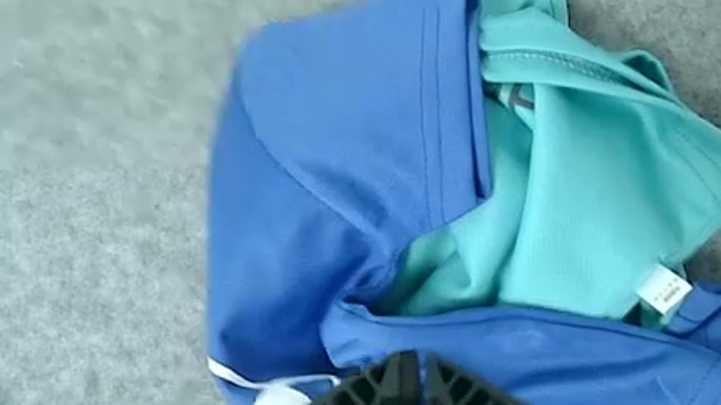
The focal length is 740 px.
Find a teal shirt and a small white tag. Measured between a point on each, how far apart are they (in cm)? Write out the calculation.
Teal shirt: pixel (613, 182), depth ≈ 25.2 cm
Small white tag: pixel (664, 289), depth ≈ 25.6 cm
Difference in the image plane ≈ 4.1 cm
Depth difference = 25.6 − 25.2 = 0.4 cm
Straight-line distance = √(difference in the image plane² + depth difference²) = √(4.1² + 0.4²) = 4.1 cm
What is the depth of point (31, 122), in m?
0.374
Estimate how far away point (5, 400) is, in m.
0.363
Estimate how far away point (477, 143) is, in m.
0.242
